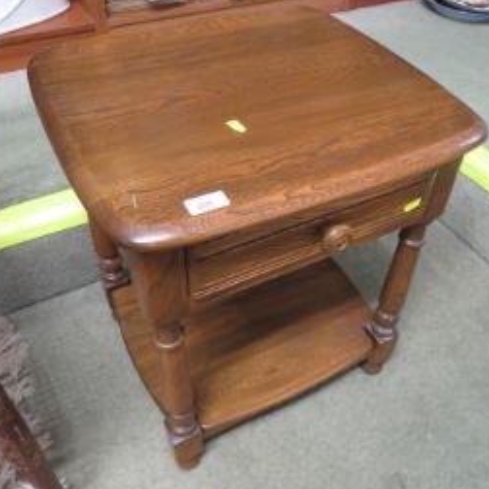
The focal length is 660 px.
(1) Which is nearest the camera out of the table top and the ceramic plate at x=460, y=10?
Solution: the table top
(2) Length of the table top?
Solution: 19.3 inches
